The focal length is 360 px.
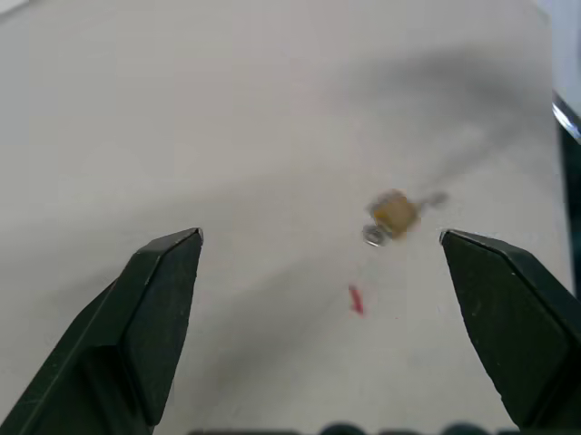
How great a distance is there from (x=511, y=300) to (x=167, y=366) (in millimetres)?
72

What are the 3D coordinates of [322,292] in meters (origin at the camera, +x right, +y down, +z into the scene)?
(0.015, 0.036, 0.173)

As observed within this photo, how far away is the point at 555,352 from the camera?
0.06m

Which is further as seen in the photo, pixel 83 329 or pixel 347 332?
pixel 347 332

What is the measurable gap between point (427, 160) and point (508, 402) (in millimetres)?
198

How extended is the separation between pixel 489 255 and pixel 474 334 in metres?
0.02

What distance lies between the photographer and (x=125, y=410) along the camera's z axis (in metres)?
0.06

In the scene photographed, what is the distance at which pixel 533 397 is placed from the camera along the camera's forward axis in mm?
66

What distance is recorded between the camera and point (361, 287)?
18.3 cm

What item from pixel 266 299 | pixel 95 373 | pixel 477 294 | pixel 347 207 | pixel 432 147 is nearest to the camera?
pixel 95 373

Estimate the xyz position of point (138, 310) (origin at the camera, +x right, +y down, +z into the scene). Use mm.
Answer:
(-27, 16, 63)

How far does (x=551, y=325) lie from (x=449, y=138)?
0.23 m

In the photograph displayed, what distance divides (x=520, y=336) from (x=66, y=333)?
84 mm

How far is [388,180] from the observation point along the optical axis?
225 millimetres

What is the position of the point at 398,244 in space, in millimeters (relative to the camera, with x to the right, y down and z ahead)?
(62, 15, 206)

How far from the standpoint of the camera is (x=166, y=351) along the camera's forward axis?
7.3 centimetres

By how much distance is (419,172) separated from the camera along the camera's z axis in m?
0.24

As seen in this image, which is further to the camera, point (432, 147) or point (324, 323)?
point (432, 147)

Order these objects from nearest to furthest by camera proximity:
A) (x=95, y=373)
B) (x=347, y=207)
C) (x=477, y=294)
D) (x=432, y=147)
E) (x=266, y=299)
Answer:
(x=95, y=373), (x=477, y=294), (x=266, y=299), (x=347, y=207), (x=432, y=147)

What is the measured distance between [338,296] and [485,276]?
100 millimetres

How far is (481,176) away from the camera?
0.26 meters

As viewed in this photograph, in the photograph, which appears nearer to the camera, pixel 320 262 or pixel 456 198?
pixel 320 262

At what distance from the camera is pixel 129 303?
0.209 feet
